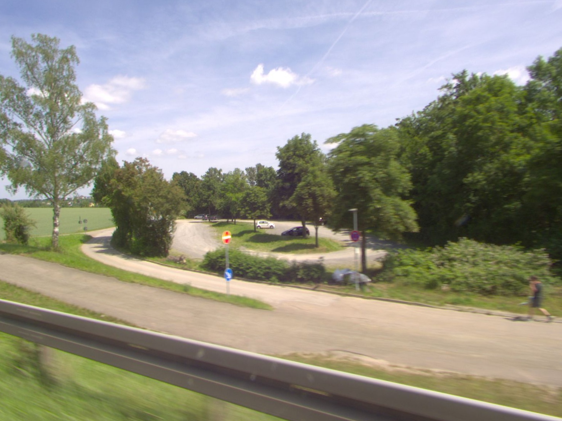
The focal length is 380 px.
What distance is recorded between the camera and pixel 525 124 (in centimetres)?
2947

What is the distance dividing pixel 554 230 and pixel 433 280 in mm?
10357

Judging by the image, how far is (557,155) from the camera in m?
22.2

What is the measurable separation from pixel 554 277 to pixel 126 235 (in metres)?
38.9

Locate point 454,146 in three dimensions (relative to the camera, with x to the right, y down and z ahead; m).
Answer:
(13.49, -4.79, 30.36)

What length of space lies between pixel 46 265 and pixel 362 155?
63.9 feet

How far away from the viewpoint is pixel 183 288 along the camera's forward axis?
1804 cm

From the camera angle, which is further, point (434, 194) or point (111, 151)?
point (434, 194)

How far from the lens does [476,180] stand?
27636 millimetres

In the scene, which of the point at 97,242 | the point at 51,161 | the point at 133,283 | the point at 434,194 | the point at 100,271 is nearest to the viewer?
the point at 133,283

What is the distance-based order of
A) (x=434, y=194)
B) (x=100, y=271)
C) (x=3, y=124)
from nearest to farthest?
(x=100, y=271), (x=3, y=124), (x=434, y=194)

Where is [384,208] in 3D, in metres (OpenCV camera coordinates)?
(5.34, -0.09, 19.84)

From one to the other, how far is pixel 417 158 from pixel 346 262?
17.5 meters

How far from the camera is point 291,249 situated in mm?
37437

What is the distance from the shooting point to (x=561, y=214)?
1031 inches

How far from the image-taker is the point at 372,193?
20078 mm

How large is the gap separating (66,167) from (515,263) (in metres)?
28.2

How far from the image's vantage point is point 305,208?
123 ft

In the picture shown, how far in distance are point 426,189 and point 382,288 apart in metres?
18.2

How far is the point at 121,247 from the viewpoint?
137 ft

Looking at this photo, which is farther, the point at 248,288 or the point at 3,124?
the point at 3,124

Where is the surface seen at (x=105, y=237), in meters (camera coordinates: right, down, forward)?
(-27.05, 4.03, 56.04)

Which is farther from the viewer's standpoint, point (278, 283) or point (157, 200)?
point (157, 200)
